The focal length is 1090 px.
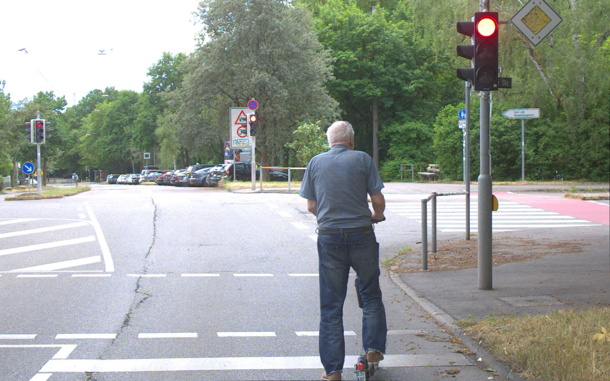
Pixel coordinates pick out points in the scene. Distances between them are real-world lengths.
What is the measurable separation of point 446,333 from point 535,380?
2611mm

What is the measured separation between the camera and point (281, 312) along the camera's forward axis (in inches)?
444

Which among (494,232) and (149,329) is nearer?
(149,329)

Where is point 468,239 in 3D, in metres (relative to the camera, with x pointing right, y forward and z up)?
(3.08, 20.22, -0.97)

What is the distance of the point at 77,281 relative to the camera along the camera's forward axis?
1364cm

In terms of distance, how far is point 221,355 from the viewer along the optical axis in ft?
28.5

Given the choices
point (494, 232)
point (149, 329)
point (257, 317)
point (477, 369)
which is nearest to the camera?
point (477, 369)

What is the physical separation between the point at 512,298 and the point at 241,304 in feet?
9.60

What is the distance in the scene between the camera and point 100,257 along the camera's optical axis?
16738 mm

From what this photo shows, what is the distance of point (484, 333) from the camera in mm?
9240

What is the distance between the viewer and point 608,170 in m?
42.6

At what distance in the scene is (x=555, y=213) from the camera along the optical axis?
26849 mm

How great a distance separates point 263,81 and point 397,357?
138ft

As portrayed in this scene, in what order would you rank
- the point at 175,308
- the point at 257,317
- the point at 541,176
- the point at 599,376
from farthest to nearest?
the point at 541,176 > the point at 175,308 > the point at 257,317 > the point at 599,376

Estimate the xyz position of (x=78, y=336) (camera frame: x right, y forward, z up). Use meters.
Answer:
(-1.99, 9.66, -1.32)

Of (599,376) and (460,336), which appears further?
(460,336)

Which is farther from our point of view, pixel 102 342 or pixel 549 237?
pixel 549 237

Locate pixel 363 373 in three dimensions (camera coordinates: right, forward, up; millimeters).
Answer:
(416, 7504, -1280)

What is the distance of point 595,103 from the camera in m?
43.9

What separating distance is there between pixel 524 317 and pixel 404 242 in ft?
31.7

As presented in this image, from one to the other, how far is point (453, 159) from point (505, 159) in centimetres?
494

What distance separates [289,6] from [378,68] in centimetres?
966

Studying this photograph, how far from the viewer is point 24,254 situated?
55.9 feet
